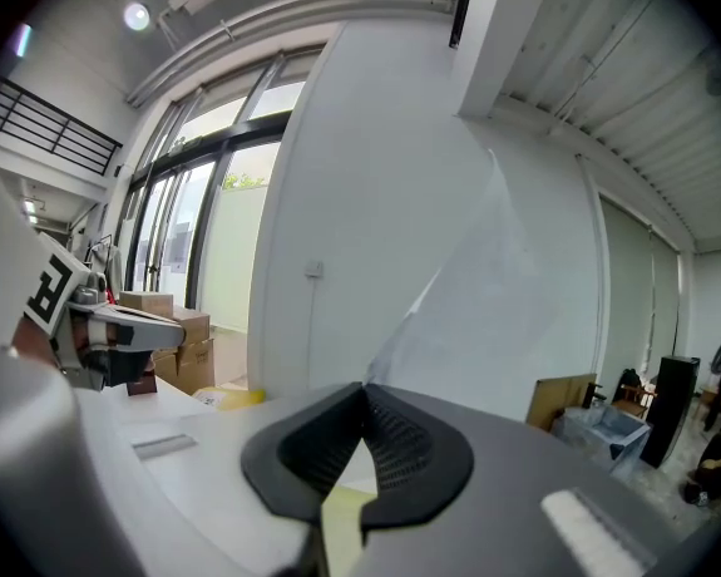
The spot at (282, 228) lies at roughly 101.7 centimetres from the camera.
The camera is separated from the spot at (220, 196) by 149.0 centimetres.
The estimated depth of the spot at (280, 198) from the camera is 102.8 centimetres.
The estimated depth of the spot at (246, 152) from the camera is 149.4 centimetres.
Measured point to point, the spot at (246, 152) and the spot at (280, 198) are 115.2 centimetres apart.
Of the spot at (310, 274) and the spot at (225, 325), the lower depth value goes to the spot at (310, 274).
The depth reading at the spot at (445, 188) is 92.9 centimetres.
